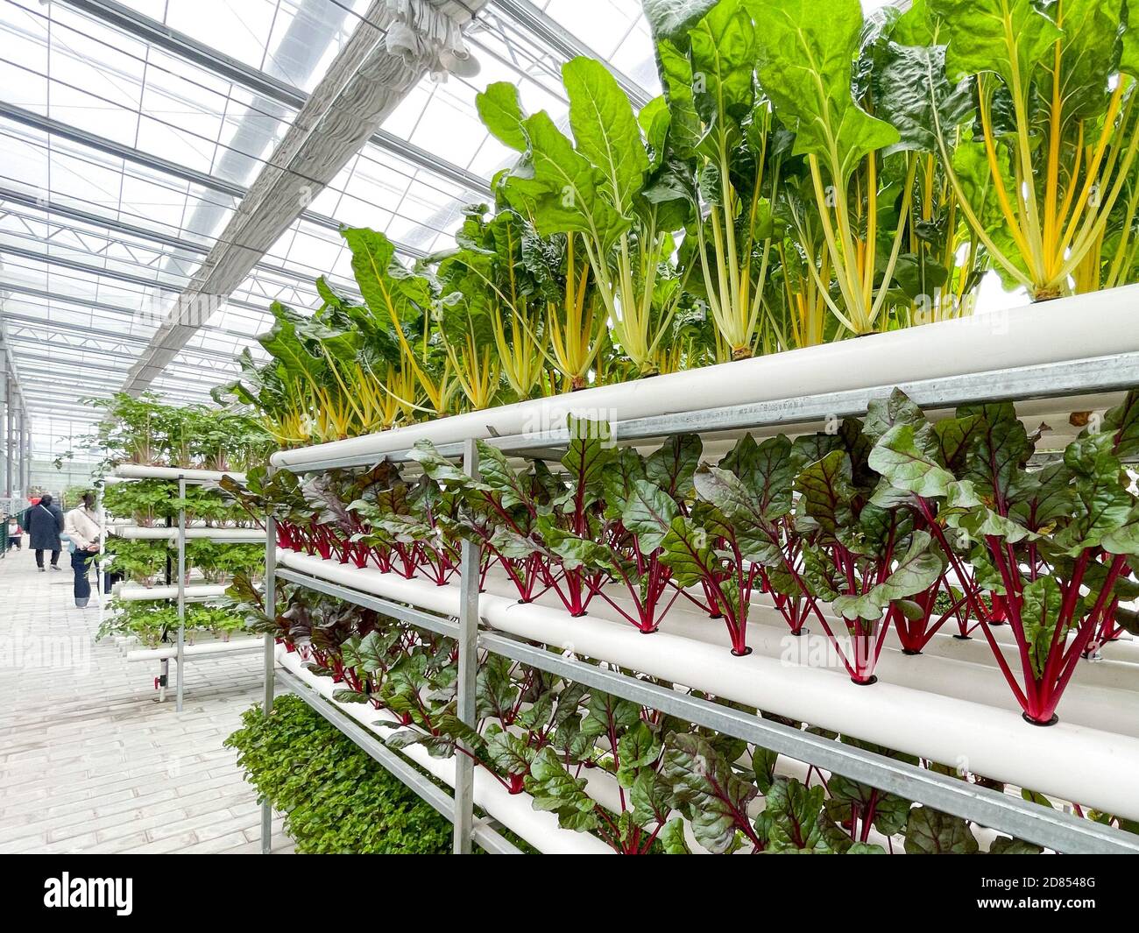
the white support column @ (465, 675) distance from viewpoint - 195 cm
